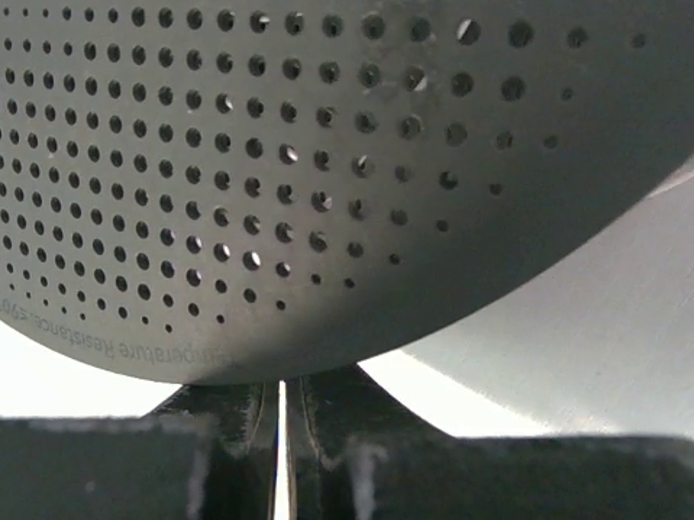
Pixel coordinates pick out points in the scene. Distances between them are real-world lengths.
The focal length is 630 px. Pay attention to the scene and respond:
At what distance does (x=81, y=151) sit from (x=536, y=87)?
0.218ft

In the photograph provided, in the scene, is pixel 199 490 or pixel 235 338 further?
pixel 235 338

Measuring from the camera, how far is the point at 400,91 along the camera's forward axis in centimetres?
7.5

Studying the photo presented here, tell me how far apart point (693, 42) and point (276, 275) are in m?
0.06

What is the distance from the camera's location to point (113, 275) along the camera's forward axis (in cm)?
9.8

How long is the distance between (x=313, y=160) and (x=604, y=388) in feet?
0.27

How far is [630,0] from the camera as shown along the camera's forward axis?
6.6 cm

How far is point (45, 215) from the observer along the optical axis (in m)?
0.10

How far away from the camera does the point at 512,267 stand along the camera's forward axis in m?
0.08

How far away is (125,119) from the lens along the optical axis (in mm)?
89

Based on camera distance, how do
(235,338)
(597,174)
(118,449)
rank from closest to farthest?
(118,449)
(597,174)
(235,338)

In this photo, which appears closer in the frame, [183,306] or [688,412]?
[183,306]

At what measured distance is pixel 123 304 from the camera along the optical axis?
98 millimetres

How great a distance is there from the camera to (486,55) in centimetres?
7.1

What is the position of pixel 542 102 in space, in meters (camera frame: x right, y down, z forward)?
(0.022, -0.018, 0.071)

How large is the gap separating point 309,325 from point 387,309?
1.2cm

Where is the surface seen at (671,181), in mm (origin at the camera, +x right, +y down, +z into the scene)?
(56, -14, 112)

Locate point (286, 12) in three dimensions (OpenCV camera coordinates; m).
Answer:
(-0.008, -0.031, 0.077)

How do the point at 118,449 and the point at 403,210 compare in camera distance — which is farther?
the point at 403,210

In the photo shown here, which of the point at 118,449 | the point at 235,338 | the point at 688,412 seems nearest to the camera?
the point at 118,449

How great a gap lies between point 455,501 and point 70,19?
8.7 centimetres

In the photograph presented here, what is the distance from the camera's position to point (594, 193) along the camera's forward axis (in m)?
0.07
